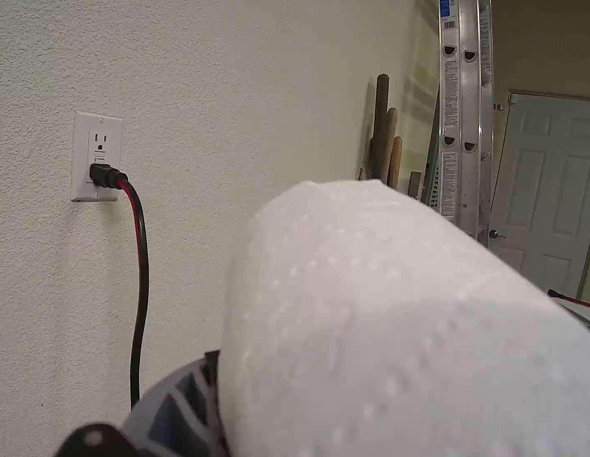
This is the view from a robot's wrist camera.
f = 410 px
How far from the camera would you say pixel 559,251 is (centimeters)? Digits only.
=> 326.0
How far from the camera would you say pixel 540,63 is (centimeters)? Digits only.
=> 316.0
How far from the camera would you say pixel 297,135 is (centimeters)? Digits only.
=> 90.9
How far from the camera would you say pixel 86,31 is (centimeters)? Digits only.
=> 46.1
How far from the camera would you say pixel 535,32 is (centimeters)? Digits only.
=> 313.1
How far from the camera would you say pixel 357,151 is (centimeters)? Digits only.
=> 121.1
